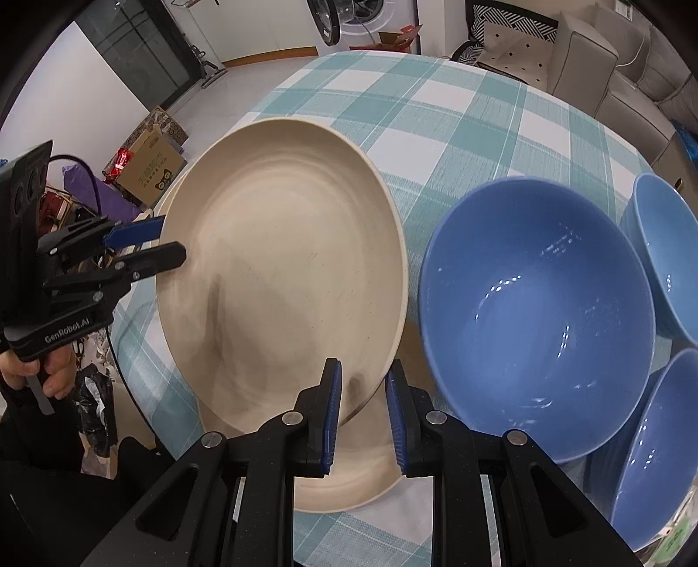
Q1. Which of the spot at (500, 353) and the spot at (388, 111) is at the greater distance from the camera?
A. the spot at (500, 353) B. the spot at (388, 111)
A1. B. the spot at (388, 111)

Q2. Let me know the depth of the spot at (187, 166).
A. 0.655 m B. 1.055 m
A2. B. 1.055 m

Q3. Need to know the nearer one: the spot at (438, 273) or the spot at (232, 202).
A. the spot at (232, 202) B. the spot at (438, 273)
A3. B. the spot at (438, 273)

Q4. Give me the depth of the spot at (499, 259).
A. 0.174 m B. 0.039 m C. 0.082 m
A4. A. 0.174 m

